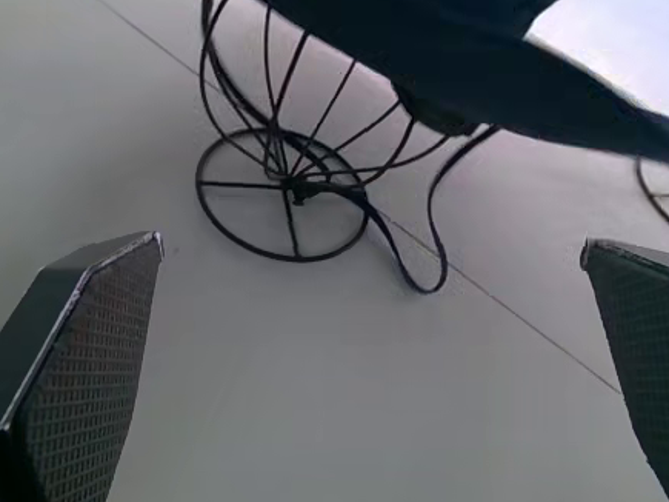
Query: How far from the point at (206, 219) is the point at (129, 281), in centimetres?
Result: Around 27.9 centimetres, point to point.
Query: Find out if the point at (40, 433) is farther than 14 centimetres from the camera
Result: No
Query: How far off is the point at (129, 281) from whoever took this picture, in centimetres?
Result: Estimated at 8.6 centimetres.
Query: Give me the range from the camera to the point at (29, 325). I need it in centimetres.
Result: It's 6.5 centimetres away.
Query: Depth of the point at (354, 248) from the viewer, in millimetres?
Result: It's roughly 377 millimetres from the lens.
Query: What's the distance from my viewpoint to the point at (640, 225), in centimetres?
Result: 50.8 centimetres from the camera.
